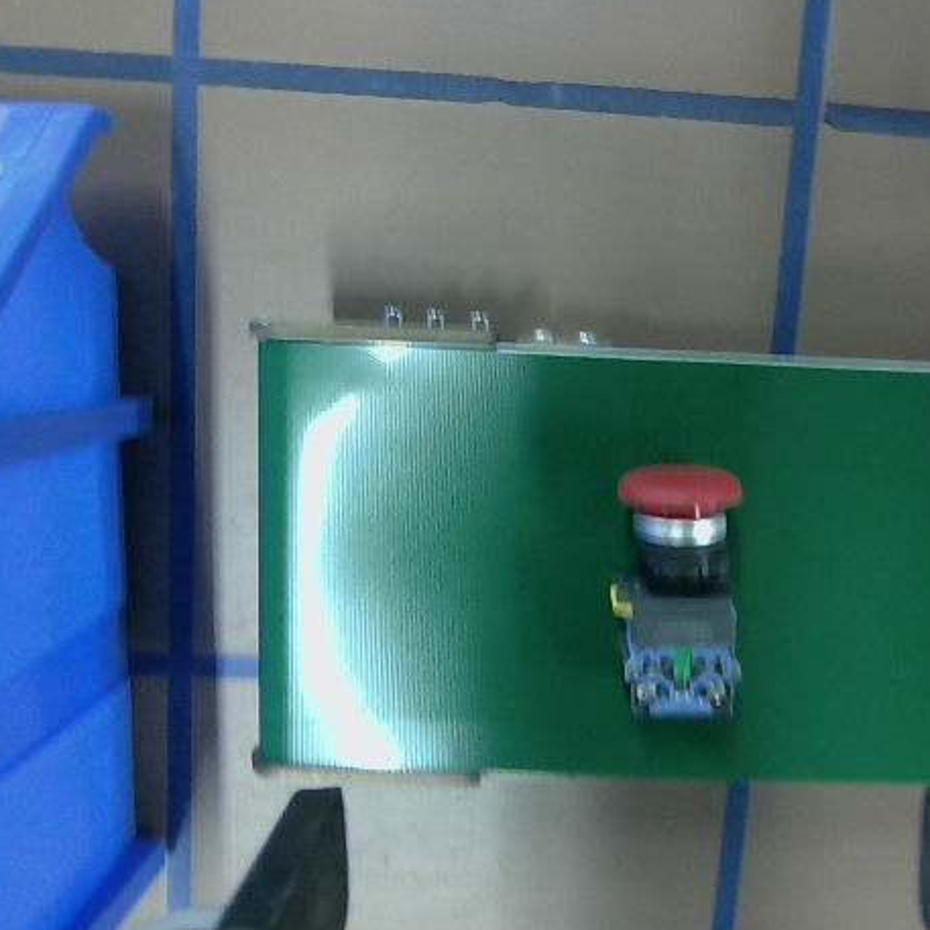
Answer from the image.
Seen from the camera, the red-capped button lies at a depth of 30.8 cm.
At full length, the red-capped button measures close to 4.0 cm.
